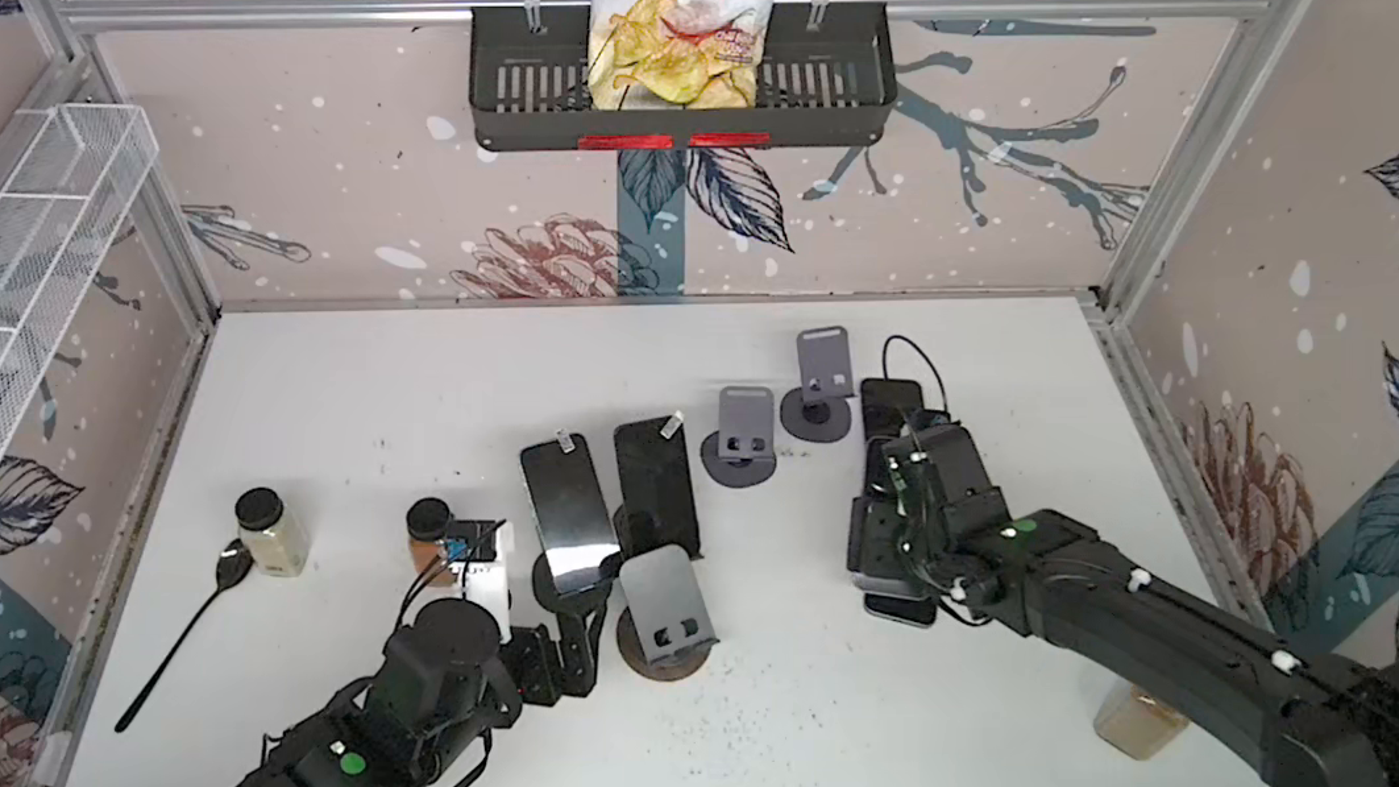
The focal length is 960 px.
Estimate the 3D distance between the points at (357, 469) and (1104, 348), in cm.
93.1
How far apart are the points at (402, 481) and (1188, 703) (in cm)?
77.4
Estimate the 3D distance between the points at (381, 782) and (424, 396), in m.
0.60
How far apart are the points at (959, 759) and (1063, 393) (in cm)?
48.8
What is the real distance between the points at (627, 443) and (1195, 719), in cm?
53.2
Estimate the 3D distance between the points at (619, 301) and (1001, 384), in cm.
48.9
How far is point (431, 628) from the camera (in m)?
0.61
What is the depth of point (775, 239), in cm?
122.3
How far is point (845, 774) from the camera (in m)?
0.86
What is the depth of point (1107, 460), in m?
1.08
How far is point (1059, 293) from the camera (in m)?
1.27
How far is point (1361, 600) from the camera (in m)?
0.88
